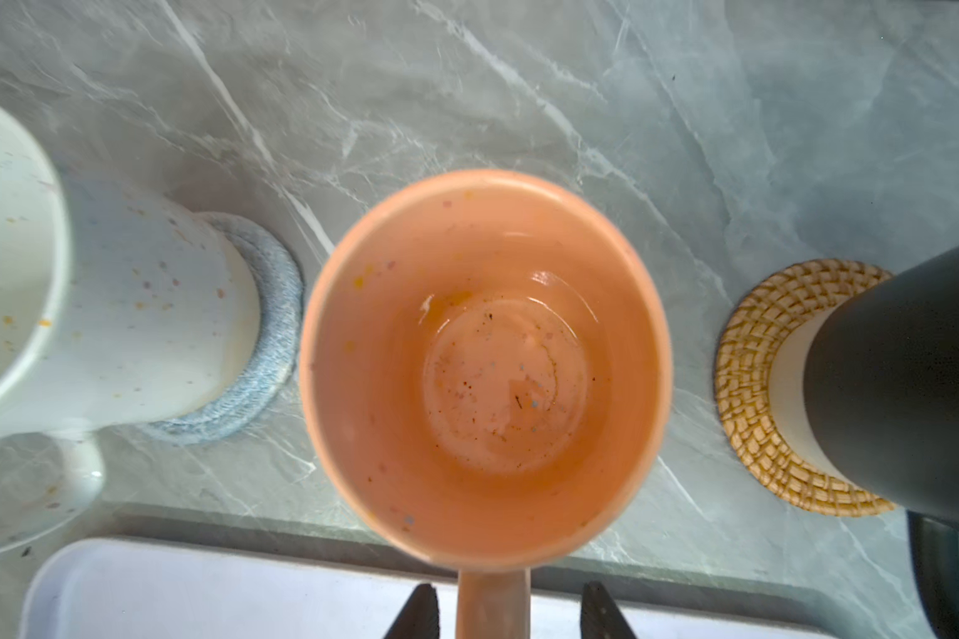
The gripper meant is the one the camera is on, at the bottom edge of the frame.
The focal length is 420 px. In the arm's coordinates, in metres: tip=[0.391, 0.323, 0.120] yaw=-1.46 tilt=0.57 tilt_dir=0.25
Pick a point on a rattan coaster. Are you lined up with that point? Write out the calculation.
Rattan coaster: at (762, 390)
Spot straight below the gripper: (507, 588)
Error right in the picture ≈ 0.107 m
Error up in the picture ≈ 0.048 m
Picture right, in the arm's axes = (cos(yaw), sin(yaw)) = (cos(-1.46), sin(-1.46)) = (0.111, -0.994)
Picture up, in the arm's axes = (-sin(yaw), cos(yaw)) = (0.994, 0.111)
Move = error right × picture right + error up × picture up = 0.107 × (0.111, -0.994) + 0.048 × (0.994, 0.111) = (0.060, -0.101) m
Target = tip + move = (0.391, 0.323) + (0.060, -0.101) = (0.451, 0.222) m
Length of the move = √(0.060² + (-0.101)²) = 0.117 m
Lined up (within 0.02 m)? 0.117 ≥ 0.02, so no
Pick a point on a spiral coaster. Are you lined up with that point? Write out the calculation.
Spiral coaster: at (267, 339)
Spot straight below the gripper: (507, 588)
Error right in the picture ≈ -0.124 m
Error up in the picture ≈ 0.071 m
Picture right, in the arm's axes = (cos(yaw), sin(yaw)) = (cos(-1.46), sin(-1.46)) = (0.111, -0.994)
Picture up, in the arm's axes = (-sin(yaw), cos(yaw)) = (0.994, 0.111)
Move = error right × picture right + error up × picture up = -0.124 × (0.111, -0.994) + 0.071 × (0.994, 0.111) = (0.057, 0.131) m
Target = tip + move = (0.391, 0.323) + (0.057, 0.131) = (0.448, 0.454) m
Length of the move = √(0.057² + 0.131²) = 0.143 m
Lined up (within 0.02 m)? 0.143 ≥ 0.02, so no
